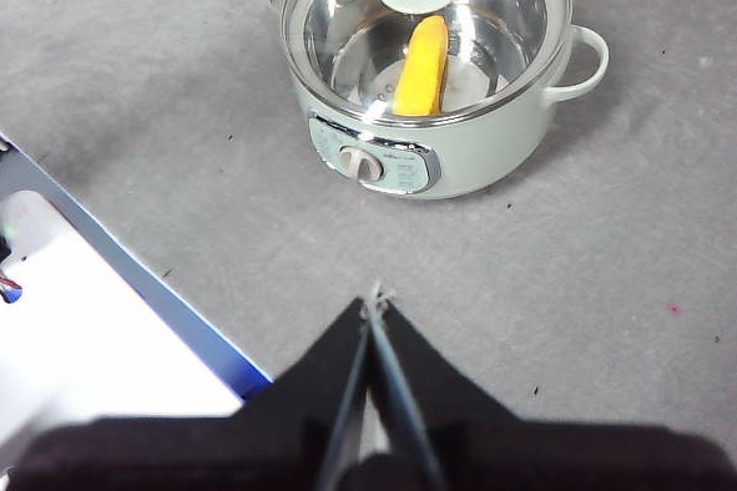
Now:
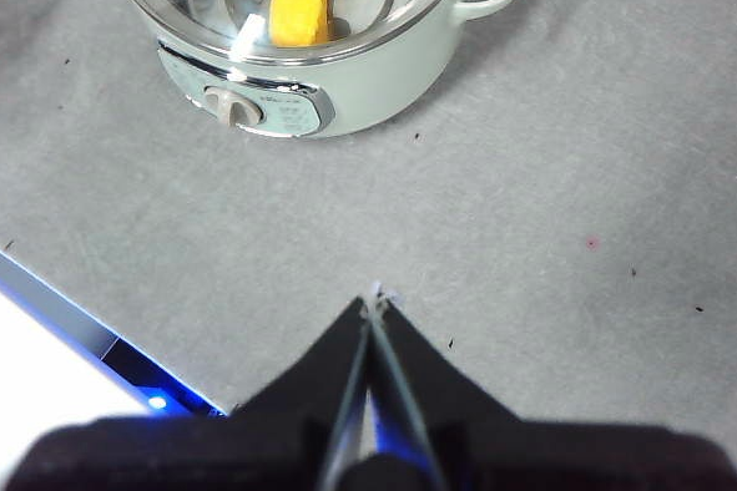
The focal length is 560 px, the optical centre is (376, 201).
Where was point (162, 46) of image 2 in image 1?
[313, 116]
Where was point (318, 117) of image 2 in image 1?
[427, 175]
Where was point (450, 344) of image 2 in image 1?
[536, 391]
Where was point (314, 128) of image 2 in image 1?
[423, 186]
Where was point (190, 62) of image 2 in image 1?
[332, 126]
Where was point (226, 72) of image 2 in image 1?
[358, 133]
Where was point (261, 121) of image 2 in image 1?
[381, 177]
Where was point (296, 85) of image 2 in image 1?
[412, 144]
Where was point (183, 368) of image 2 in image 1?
hidden
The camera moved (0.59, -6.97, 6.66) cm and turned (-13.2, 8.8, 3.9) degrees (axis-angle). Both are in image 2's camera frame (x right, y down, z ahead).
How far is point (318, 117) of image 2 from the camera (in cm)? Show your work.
Same point in image 1: (427, 175)
Lens distortion: small
With the camera's turn undone = (427, 175) rotated by (13.2, -8.8, -3.9) degrees = (334, 41)
Parallax in y = 41 - 117 = -76 px
Pixels from centre = 41 - 201 = -160 px
Depth = (focal length * move down - pixels from centre * move ahead) / parallax = (560 * (-6.97) - (-160) * 6.66) / (-76) = (-3903.2 - (-1065.6)) / (-76) = -2837.6 / (-76) = 37.3 cm
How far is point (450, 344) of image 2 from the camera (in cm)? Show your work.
Same point in image 1: (536, 391)
Lens distortion: small
With the camera's turn undone = (536, 391) rotated by (13.2, -8.8, -3.9) degrees = (448, 244)
Parallax in y = 244 - 344 = -100 px
Pixels from centre = 244 - 201 = 43 px
Depth = (focal length * move down - pixels from centre * move ahead) / parallax = (560 * (-6.97) - 43 * 6.66) / (-100) = (-3903.2 - 286.38) / (-100) = -4189.58 / (-100) = 41.9 cm
